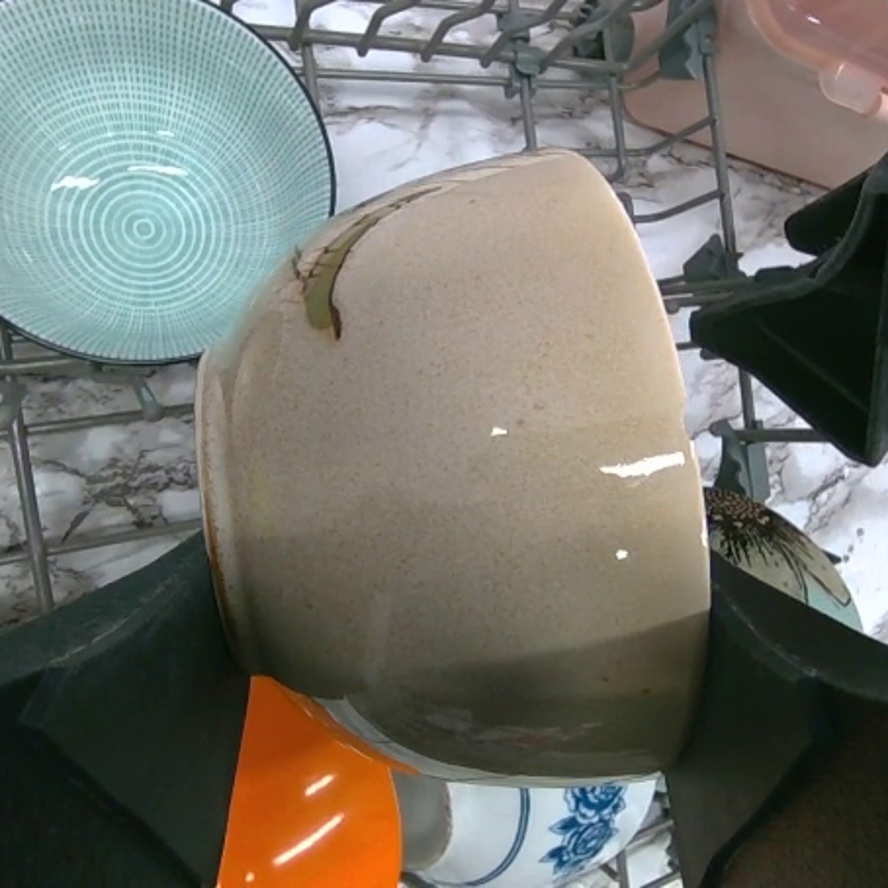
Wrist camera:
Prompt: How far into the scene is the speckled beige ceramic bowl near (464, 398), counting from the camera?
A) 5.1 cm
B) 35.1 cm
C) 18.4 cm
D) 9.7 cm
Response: D

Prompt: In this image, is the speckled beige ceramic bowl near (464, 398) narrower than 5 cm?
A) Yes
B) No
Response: B

